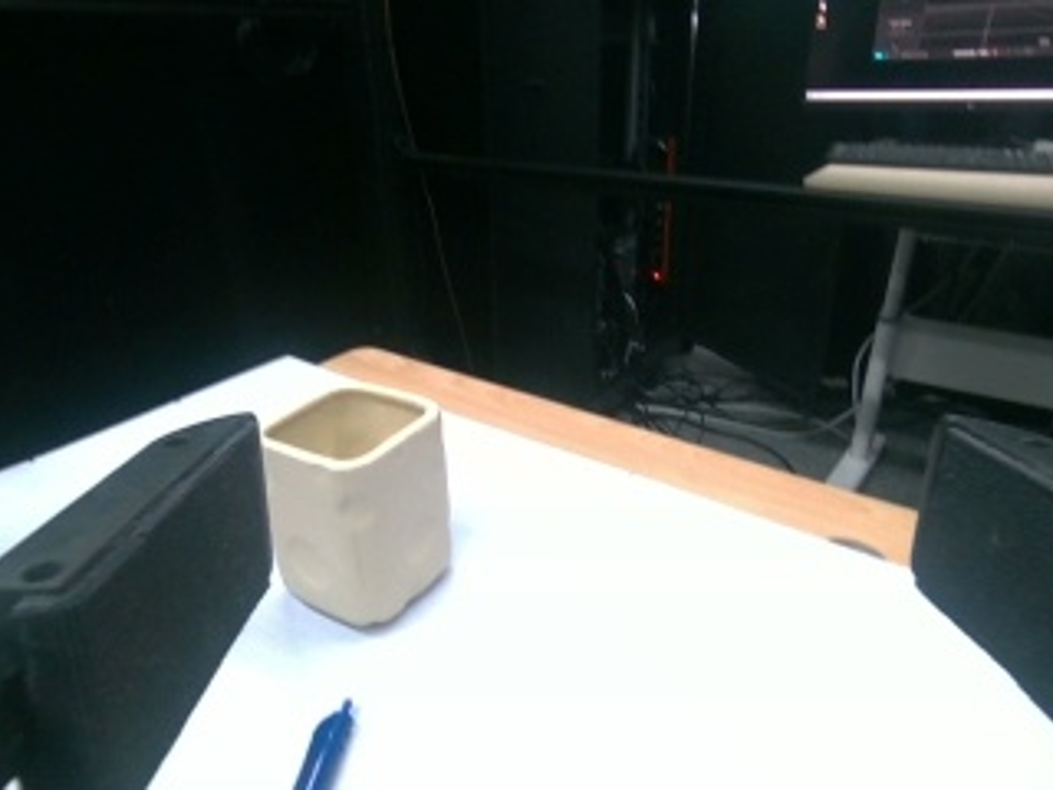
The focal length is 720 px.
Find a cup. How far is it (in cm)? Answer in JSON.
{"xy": [380, 551], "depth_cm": 36.6}
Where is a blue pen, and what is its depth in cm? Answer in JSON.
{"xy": [333, 732], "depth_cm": 32.2}
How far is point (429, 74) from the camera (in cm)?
151.2
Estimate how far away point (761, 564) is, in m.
0.432
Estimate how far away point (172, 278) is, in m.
1.180
